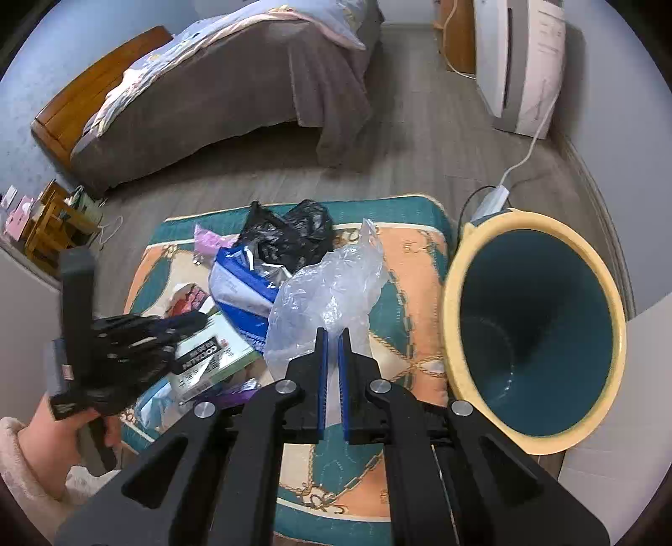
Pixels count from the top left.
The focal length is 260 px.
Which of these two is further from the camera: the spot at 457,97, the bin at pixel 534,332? the spot at 457,97
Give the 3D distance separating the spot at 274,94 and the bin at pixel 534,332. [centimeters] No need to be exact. roughly 82 centimeters
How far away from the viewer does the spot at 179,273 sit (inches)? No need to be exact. roughly 14 inches
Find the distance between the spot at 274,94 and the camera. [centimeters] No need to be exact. roughly 58 centimeters
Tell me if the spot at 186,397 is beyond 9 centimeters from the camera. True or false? true
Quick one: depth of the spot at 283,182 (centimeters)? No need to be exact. roughly 76 centimeters
